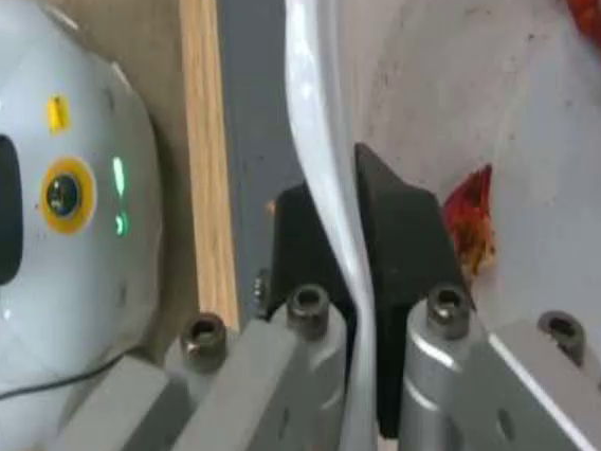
1. Which sits in front relative to the camera, the spot at pixel x=102, y=150 or the white plastic bowl at x=472, y=14?
white plastic bowl at x=472, y=14
2. Estimate the distance that separates the white plastic bowl at x=472, y=14 and the spot at pixel x=233, y=275. Use millimeters. Leave out the unit.
109
3. I'd like to know the distance between the spot at pixel x=388, y=19 and the spot at pixel x=88, y=365. Use millimeters. Leave out the unit.
747
